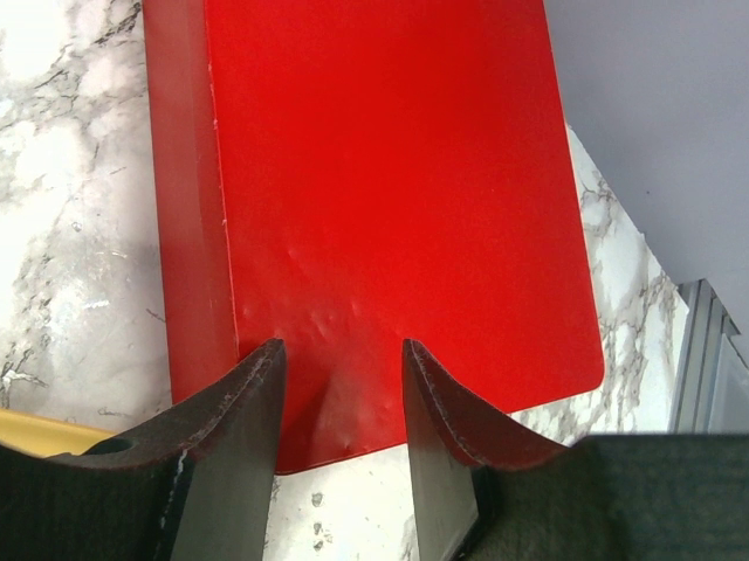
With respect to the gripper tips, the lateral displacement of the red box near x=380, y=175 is 0.013 m to the right.
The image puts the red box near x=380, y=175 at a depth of 0.189 m.
